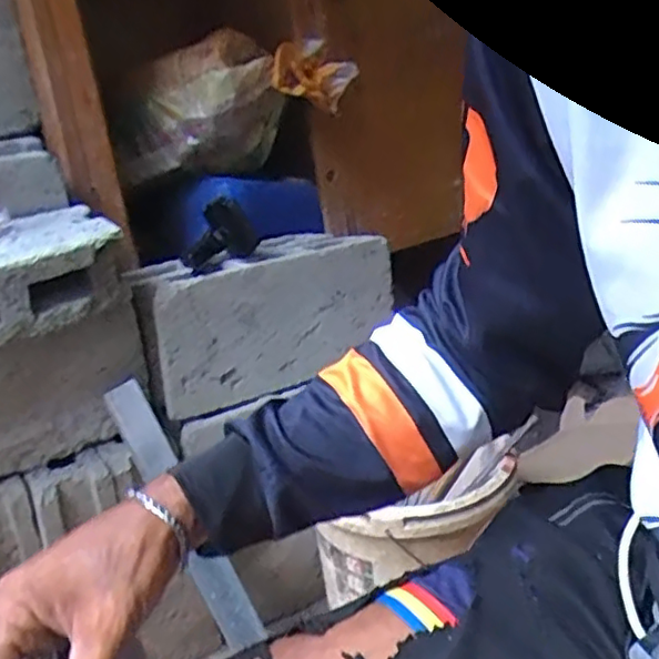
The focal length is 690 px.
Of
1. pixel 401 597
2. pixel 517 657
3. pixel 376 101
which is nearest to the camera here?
pixel 517 657

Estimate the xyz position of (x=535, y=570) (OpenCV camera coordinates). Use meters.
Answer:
(0.124, 0.145, 0.416)

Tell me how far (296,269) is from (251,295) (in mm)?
89

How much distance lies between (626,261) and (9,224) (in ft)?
2.797

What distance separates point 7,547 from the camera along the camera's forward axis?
3.004ft

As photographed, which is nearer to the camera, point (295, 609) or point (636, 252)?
point (636, 252)

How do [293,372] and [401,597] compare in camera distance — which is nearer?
[401,597]

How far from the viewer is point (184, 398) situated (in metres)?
0.992

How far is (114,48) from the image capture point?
1.130m

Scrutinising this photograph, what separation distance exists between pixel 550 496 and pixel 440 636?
0.571ft

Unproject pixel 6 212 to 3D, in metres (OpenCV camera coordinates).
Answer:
(-0.429, -0.155, 0.915)

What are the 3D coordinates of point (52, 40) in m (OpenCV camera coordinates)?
(-0.406, -0.424, 1.015)

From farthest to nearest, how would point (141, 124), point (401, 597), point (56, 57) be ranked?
point (141, 124)
point (56, 57)
point (401, 597)

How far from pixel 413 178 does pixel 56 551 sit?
1.258m

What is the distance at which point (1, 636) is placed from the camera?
1.099 ft

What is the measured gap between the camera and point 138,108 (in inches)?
46.09

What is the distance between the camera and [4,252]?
2.690 ft

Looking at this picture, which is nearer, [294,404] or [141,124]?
[294,404]

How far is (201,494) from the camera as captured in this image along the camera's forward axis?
39.6 cm

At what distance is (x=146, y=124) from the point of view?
46.39 inches

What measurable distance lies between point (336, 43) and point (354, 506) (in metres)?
1.039

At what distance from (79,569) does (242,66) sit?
1.006m

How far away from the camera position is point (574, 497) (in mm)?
491
